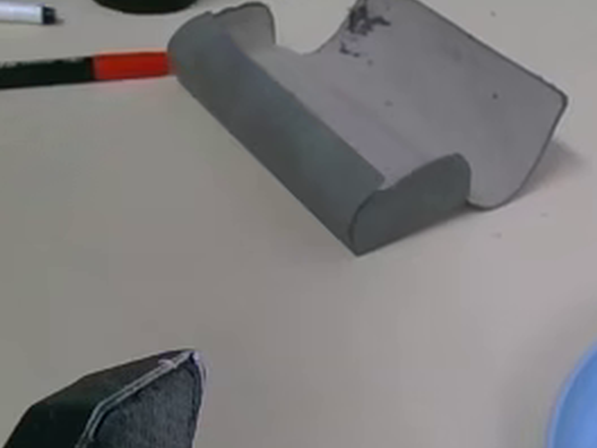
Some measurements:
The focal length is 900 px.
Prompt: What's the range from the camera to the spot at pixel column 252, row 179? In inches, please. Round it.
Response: Close to 15 inches.

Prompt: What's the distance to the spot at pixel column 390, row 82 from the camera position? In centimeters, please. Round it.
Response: The camera is 45 centimeters from the spot at pixel column 390, row 82.

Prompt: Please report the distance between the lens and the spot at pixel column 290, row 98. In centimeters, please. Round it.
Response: 38 centimeters from the camera.

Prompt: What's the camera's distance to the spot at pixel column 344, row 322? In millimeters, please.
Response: Depth: 310 millimeters.

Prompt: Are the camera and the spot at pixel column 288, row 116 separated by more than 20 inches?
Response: No

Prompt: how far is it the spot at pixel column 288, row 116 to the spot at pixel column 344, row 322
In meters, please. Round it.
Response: I get 0.10 meters.

